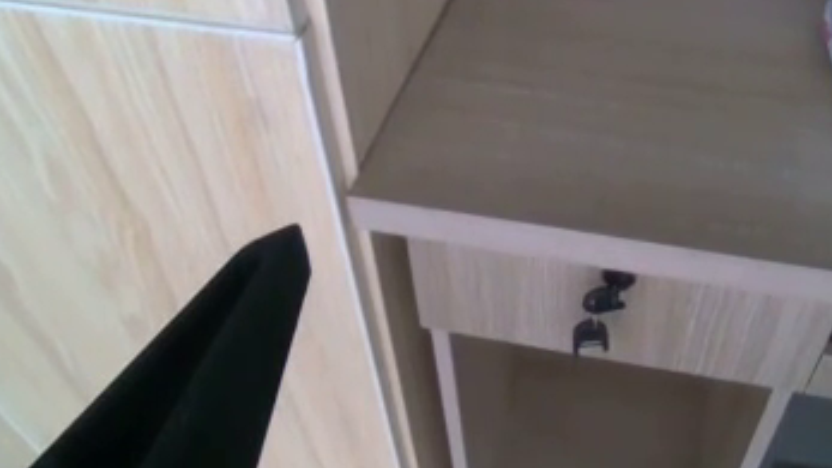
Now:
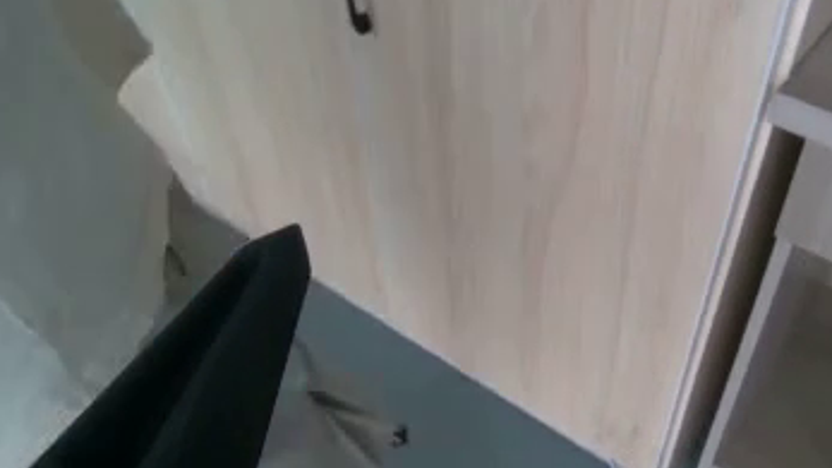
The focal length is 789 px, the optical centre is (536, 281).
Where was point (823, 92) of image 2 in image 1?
[401, 182]
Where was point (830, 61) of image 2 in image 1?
[404, 139]
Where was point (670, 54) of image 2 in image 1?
[216, 179]
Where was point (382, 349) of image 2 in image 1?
out of view
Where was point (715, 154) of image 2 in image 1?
[319, 268]
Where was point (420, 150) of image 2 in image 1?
[3, 329]
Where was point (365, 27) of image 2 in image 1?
out of view
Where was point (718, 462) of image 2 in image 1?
out of view
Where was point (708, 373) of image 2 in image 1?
[429, 458]
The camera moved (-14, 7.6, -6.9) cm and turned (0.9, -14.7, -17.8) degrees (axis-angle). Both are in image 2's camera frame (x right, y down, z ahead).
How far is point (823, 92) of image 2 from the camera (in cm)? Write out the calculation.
Match in image 1: (401, 182)
Lens distortion: small
Corrected for the turn = (401, 182) rotated by (-0.9, 14.7, 17.8) degrees = (636, 190)
Shift in x = 636 − 823 = -187 px
Pixels from centre = 636 − 536 = 100 px
Depth = (focal length × move right − pixels from centre × move ahead) ÷ shift = (789 × (-14) − 100 × (-6.9)) ÷ (-187) = (-11046 − (-690)) ÷ (-187) = -10356 ÷ (-187) = 55.4 cm
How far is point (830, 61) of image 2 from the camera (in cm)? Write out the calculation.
Match in image 1: (404, 139)
Lens distortion: small
Corrected for the turn = (404, 139) rotated by (-0.9, 14.7, 17.8) degrees = (652, 150)
Shift in x = 652 − 830 = -178 px
Pixels from centre = 652 − 536 = 116 px
Depth = (focal length × move right − pixels from centre × move ahead) ÷ shift = (789 × (-14) − 116 × (-6.9)) ÷ (-178) = (-11046 − (-800.4)) ÷ (-178) = -10245.6 ÷ (-178) = 57.6 cm
